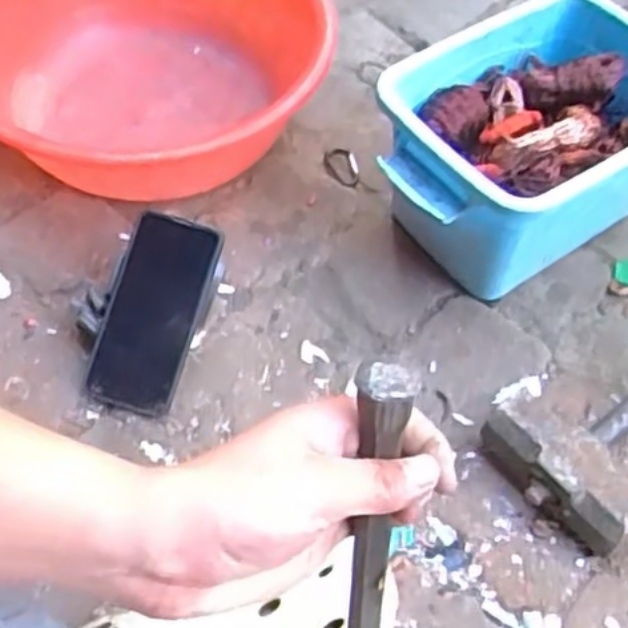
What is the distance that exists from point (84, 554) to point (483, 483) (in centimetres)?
40.5

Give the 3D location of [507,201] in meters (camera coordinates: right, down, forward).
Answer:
(0.144, -0.084, 0.608)

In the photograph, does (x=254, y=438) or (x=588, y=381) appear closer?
(x=254, y=438)

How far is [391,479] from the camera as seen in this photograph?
0.325 metres

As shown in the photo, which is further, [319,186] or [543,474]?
[319,186]

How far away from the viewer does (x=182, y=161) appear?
707 mm

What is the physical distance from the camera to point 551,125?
27.04 inches

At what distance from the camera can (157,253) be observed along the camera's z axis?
2.269 ft

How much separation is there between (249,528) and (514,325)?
0.479 metres

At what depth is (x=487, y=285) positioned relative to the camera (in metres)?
0.725

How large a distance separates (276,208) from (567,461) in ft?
1.208

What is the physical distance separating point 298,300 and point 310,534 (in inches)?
18.27

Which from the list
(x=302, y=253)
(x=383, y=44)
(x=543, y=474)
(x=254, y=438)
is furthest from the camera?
(x=383, y=44)

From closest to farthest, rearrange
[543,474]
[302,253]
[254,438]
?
[254,438], [543,474], [302,253]

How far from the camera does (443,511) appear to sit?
2.062ft

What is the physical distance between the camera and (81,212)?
80.3cm

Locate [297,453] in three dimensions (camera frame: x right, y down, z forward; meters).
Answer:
(-0.006, 0.052, 0.315)

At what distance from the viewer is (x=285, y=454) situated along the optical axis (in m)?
0.313

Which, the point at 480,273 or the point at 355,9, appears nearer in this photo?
the point at 480,273

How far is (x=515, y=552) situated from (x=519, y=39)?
1.497 ft

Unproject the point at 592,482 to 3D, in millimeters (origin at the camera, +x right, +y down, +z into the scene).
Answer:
(200, 121, 591)

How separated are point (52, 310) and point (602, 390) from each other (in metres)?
0.480

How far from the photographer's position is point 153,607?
0.307 m
